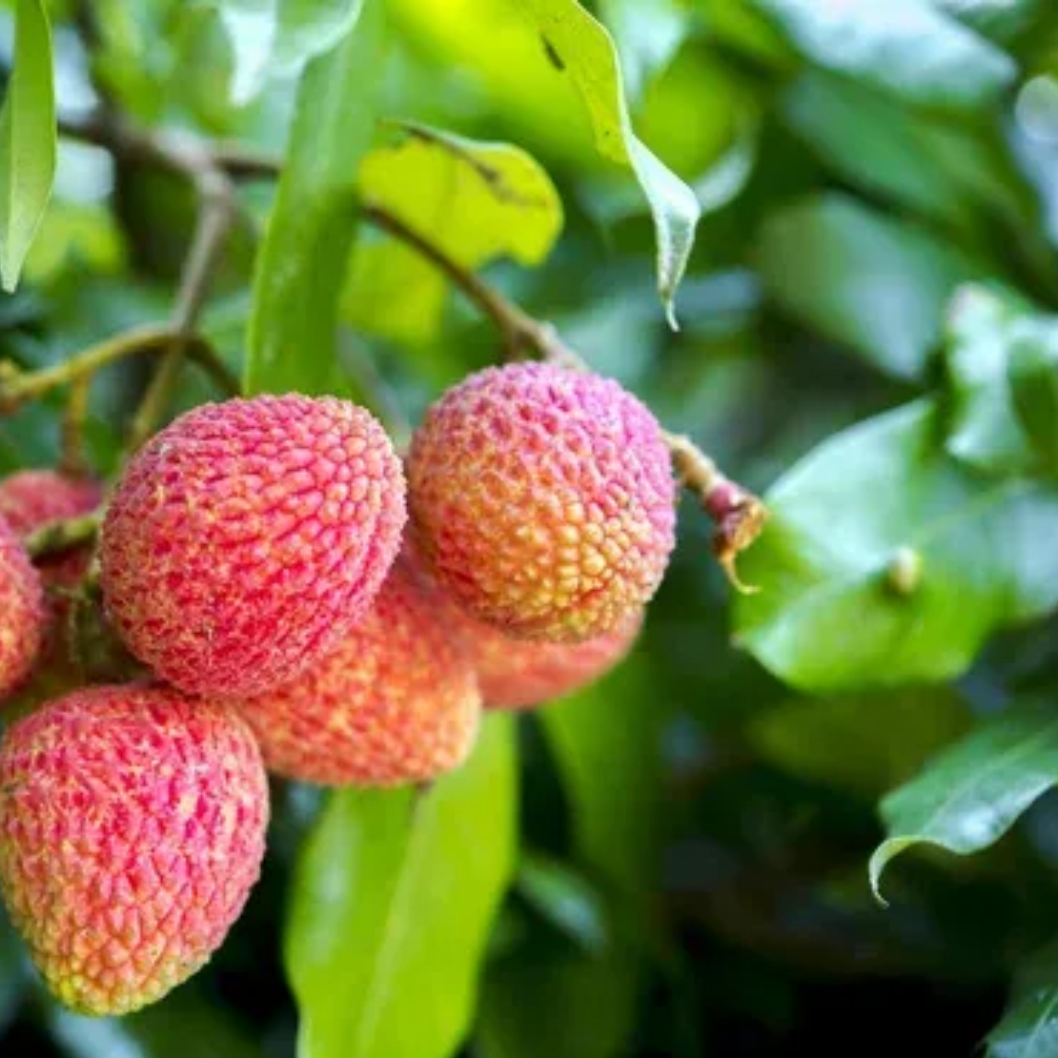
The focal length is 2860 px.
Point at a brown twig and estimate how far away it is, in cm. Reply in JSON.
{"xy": [484, 295], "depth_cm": 34.8}
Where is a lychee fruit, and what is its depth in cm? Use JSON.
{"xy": [124, 839], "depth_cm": 30.0}
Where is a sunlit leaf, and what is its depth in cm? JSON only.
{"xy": [907, 556], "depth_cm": 35.2}
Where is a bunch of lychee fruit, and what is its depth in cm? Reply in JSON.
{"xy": [198, 613], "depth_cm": 29.9}
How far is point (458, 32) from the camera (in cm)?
42.0
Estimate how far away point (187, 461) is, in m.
0.301
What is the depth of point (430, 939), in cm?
36.6
